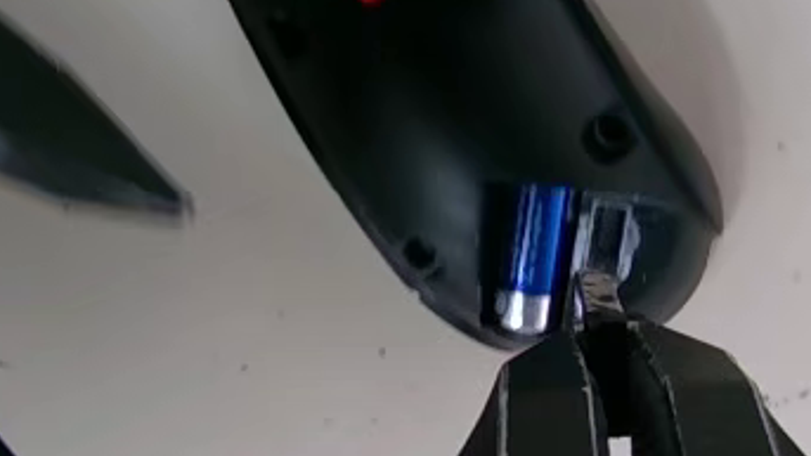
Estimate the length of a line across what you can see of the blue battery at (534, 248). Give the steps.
Actual span ~ 2.8 cm
Edge pixels: (517, 334), (547, 188)
Apparent span = sqrt((547 - 517)**2 + (334 - 188)**2) = 149 px
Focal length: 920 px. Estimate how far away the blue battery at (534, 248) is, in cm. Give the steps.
Depth = focal length * actual span / apparent span = 920 * 2.8 / 149 = 17.3 cm
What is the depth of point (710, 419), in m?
0.07
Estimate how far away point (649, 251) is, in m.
0.17
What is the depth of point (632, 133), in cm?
15.6
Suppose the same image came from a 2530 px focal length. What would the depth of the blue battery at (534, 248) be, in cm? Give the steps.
Depth = focal length * actual span / apparent span = 2530 * 2.8 / 149 = 47.5 cm
